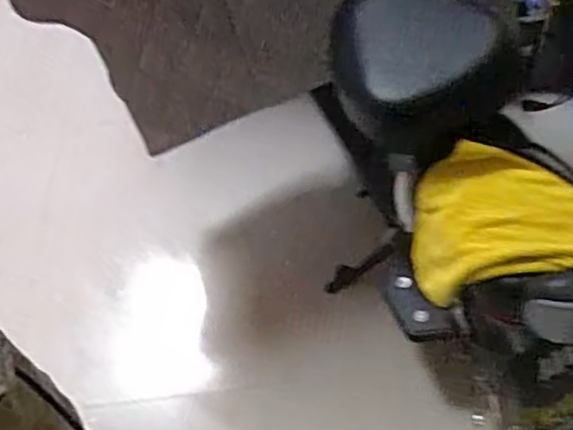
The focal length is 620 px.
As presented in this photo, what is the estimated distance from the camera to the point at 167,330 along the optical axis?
1.446 meters

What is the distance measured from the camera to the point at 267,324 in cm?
141.2

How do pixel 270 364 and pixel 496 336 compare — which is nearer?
pixel 496 336

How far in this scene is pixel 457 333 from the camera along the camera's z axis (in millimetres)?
1088

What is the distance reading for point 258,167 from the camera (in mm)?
1447

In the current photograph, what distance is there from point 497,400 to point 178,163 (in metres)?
0.847

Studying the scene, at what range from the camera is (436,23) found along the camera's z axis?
0.988 metres

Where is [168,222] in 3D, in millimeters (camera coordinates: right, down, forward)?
(-271, 18, 1471)

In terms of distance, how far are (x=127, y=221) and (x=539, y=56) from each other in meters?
1.187

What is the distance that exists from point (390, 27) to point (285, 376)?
2.462 ft

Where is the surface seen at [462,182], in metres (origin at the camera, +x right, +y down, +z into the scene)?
(0.234, -0.043, 0.806)

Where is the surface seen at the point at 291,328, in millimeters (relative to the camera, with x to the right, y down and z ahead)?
(13, 254, 1393)

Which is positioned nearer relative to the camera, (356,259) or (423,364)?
(423,364)

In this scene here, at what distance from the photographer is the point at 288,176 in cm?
142.9

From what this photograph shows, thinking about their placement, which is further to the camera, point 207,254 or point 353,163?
point 207,254

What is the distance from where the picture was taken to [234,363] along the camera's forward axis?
4.566ft

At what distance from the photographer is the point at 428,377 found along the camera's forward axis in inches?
46.48

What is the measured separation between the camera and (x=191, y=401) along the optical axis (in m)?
1.320

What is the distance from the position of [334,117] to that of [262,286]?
431mm

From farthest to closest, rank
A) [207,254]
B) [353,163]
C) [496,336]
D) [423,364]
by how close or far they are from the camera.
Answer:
[207,254] → [353,163] → [423,364] → [496,336]

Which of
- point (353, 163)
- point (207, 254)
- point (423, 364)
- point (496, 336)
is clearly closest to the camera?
point (496, 336)

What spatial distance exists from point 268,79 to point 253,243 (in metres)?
0.384

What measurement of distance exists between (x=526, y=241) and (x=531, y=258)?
0.025 metres
